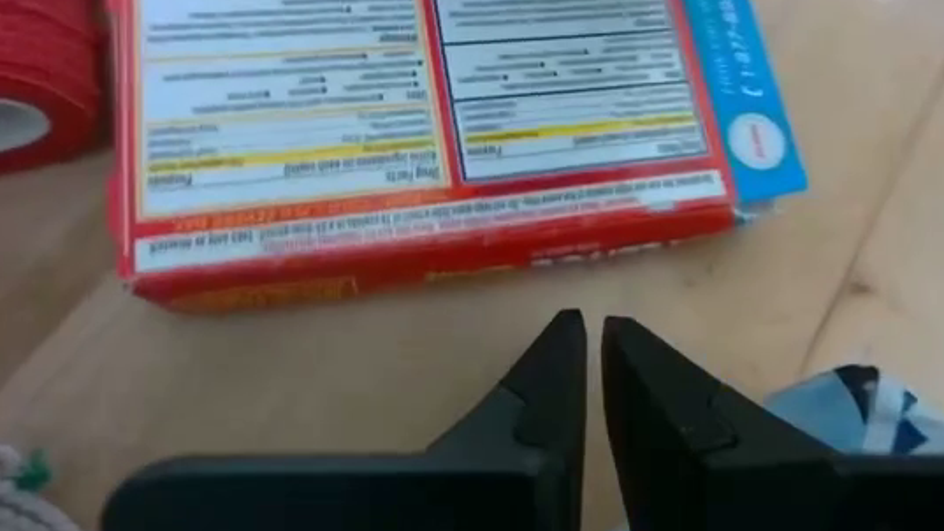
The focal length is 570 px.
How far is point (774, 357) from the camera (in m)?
0.133
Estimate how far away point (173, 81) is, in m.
0.104
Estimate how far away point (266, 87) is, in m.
0.107
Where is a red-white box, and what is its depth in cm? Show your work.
Position in the image: (431, 90)
Opposite edges: (114, 117), (780, 101)
Span in the image = sqrt((780 - 114)^2 + (117 - 101)^2) = 666 px
True span ≈ 13.2 cm
Distance from the camera = focal length * true span / span in the image = 570 * 13.2 / 666 = 11.3 cm
